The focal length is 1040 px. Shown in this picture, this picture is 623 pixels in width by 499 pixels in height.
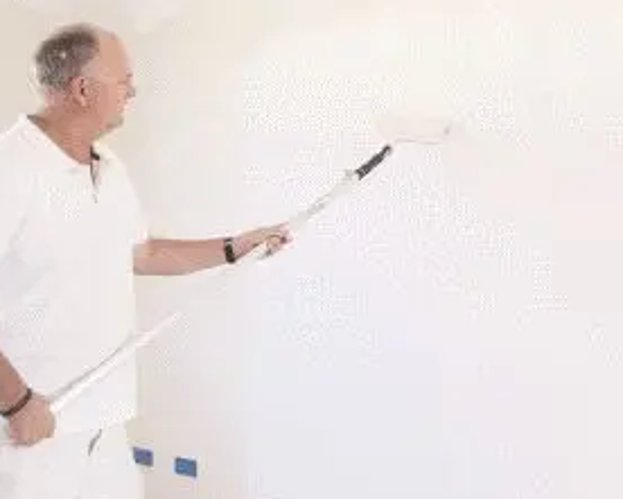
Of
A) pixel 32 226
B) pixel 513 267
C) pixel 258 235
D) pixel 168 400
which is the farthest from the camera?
pixel 168 400

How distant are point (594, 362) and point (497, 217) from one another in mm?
459

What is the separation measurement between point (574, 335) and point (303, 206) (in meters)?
0.93

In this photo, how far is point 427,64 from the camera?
3.01m

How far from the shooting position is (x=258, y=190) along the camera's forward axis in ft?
11.1

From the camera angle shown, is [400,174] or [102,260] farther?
[400,174]

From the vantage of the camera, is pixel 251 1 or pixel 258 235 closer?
pixel 258 235

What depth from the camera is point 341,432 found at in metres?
3.25

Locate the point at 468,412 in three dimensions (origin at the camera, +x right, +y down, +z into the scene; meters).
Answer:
(0.44, 0.46, 3.00)

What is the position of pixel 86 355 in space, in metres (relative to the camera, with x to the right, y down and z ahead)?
(-0.43, 0.20, 1.98)

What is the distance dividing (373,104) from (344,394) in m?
0.89

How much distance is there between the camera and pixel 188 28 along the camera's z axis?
3.53 metres

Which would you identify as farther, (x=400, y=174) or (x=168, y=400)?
(x=168, y=400)

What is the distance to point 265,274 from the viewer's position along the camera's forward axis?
3388 mm

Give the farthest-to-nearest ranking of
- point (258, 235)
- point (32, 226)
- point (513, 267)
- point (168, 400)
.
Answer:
point (168, 400)
point (513, 267)
point (258, 235)
point (32, 226)

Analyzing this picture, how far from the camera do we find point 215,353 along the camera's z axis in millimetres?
3551

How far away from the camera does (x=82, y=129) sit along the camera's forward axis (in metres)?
2.01

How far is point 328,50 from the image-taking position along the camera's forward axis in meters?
3.21

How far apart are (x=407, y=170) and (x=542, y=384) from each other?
0.71 m

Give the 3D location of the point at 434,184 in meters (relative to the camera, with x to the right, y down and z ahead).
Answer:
(0.35, -0.19, 3.02)

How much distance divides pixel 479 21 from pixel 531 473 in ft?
4.09

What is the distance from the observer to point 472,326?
2.98m

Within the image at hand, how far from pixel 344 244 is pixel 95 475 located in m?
1.36
